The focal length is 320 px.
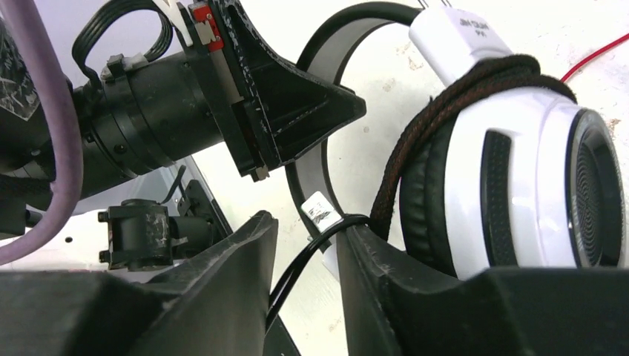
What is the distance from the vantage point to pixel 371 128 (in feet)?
1.093

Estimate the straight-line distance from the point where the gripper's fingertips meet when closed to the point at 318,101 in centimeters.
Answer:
9.1

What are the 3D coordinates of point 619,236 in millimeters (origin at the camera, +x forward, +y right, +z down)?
(115, 111, 21)

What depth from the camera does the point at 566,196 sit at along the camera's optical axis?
0.089 m

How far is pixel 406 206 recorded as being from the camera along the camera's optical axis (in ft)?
0.390

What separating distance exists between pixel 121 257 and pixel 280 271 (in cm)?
18.5

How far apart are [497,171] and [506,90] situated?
3.1 centimetres

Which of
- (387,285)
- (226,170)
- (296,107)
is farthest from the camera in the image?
(226,170)

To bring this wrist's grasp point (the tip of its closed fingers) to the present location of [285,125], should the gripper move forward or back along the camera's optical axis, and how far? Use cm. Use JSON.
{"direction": "forward", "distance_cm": 5.1}

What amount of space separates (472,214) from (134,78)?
0.565 ft

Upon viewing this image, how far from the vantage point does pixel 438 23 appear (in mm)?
122

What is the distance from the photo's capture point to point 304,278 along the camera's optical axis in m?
0.375

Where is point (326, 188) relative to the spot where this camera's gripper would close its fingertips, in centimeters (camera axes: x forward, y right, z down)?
(9.6, 1.4, -1.0)

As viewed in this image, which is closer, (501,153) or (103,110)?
(501,153)

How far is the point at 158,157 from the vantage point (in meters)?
0.179

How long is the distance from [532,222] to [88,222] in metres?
0.419

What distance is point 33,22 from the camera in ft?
0.284

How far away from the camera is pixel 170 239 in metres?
0.420

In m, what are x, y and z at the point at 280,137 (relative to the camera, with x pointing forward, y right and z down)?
(0.203, -0.020, -0.025)

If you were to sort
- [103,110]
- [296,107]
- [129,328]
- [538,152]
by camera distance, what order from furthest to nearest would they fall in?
[296,107] → [103,110] → [538,152] → [129,328]

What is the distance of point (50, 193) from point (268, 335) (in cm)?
31.9

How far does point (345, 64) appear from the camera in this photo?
20.9 cm

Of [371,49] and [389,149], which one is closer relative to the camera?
[389,149]

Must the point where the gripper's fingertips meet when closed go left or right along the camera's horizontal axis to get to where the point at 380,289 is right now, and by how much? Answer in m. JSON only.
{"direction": "right", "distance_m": 0.019}

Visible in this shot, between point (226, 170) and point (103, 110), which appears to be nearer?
point (103, 110)

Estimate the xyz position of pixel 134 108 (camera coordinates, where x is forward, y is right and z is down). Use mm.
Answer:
(165, -92, -35)

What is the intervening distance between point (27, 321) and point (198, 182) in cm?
52.9
